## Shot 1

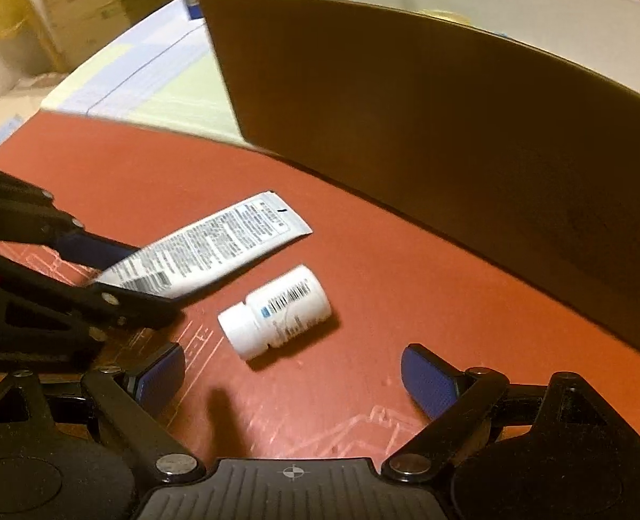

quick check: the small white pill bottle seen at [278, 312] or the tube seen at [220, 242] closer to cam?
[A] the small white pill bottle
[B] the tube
[A] the small white pill bottle
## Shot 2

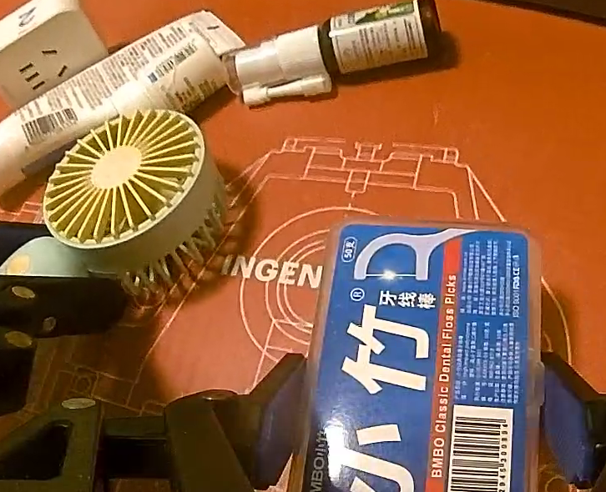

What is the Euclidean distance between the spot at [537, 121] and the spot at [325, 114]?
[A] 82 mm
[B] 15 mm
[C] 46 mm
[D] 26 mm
[A] 82 mm
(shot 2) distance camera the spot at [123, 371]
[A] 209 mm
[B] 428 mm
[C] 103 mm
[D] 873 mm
[A] 209 mm
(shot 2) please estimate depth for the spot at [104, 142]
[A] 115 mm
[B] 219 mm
[B] 219 mm
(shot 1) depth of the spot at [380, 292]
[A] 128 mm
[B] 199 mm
[B] 199 mm
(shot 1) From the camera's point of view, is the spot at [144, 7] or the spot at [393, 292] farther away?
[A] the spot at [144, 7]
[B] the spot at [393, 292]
[A] the spot at [144, 7]
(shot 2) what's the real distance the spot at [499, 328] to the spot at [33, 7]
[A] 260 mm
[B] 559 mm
[A] 260 mm
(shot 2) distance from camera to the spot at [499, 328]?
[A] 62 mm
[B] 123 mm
[B] 123 mm
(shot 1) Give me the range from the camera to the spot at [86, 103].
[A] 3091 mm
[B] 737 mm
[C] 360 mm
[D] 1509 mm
[C] 360 mm
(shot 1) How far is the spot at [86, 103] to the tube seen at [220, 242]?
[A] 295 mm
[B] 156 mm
[A] 295 mm
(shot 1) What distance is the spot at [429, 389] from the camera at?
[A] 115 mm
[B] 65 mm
[A] 115 mm
